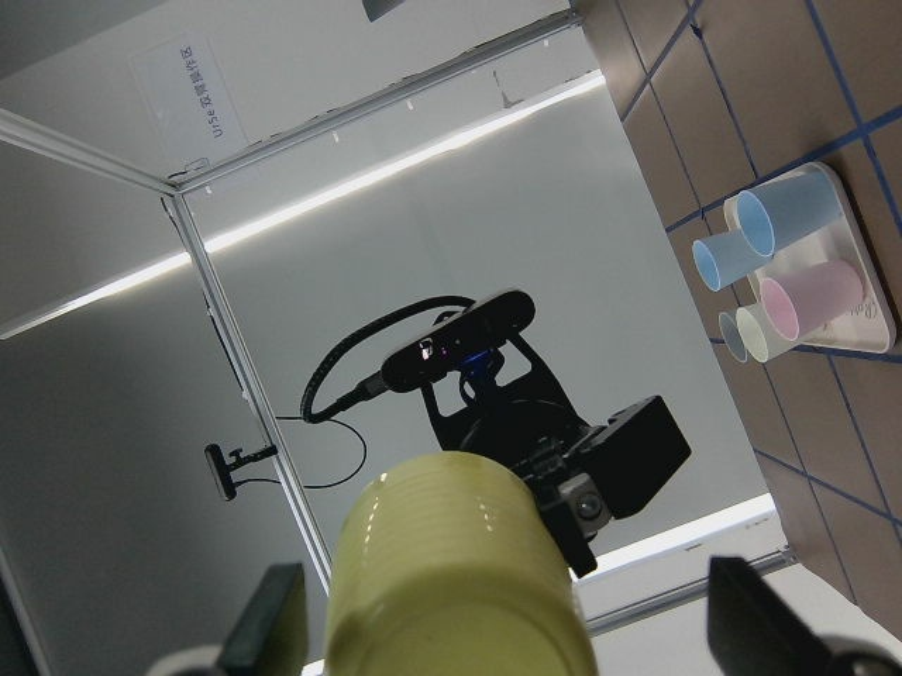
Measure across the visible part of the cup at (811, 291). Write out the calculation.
Real size: about 6.3 cm
Edge pixels: (806, 270), (820, 326)
Apparent size = sqrt((820 - 806)^2 + (326 - 270)^2) = 58 px
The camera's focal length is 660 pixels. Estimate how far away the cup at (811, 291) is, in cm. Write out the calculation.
Depth = focal length * real size / apparent size = 660 * 6.3 / 58 = 71.7 cm
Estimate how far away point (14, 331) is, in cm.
277.1
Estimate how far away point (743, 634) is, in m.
0.127
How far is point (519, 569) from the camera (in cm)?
13.6
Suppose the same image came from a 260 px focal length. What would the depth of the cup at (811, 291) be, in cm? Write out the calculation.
Depth = focal length * real size / apparent size = 260 * 6.3 / 58 = 28.2 cm
